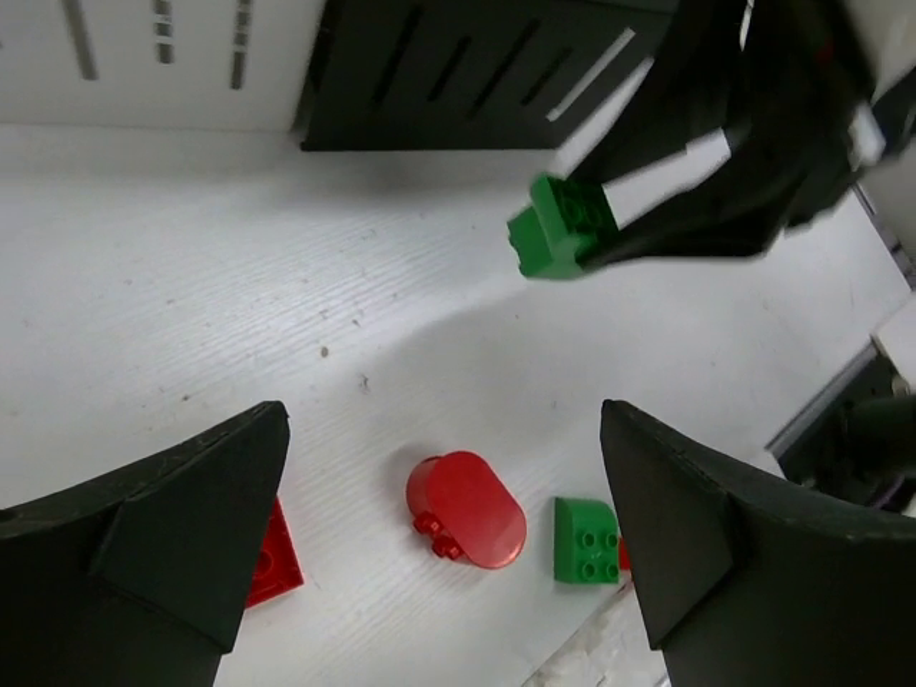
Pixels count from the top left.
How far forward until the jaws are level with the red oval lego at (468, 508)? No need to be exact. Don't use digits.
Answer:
three centimetres
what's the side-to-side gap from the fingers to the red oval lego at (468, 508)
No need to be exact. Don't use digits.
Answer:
right one centimetre
